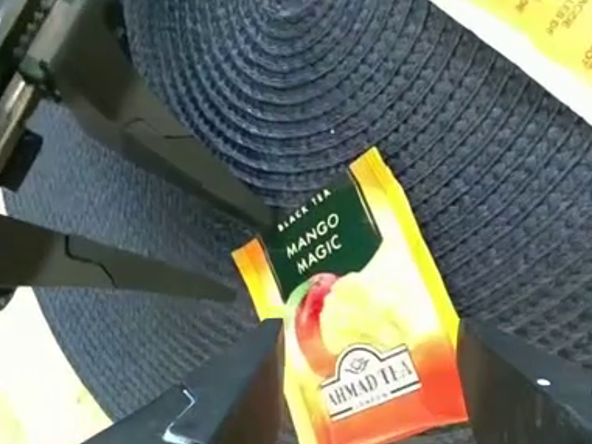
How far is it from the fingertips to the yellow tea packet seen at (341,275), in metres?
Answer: 0.048 m
